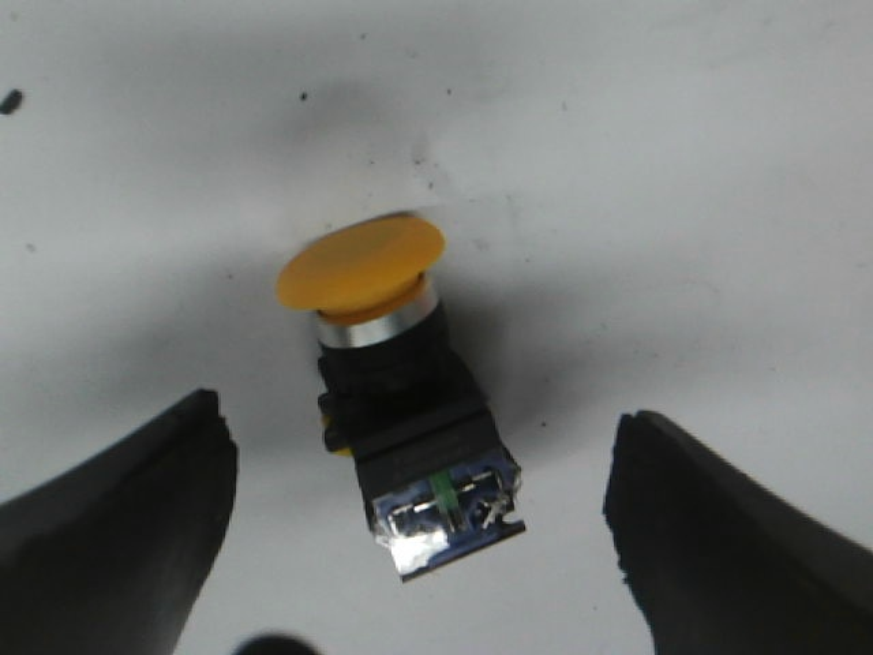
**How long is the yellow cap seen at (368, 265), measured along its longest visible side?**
Roughly 3.9 centimeters at its longest.

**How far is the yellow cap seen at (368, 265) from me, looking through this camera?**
Estimated at 14.3 centimeters.

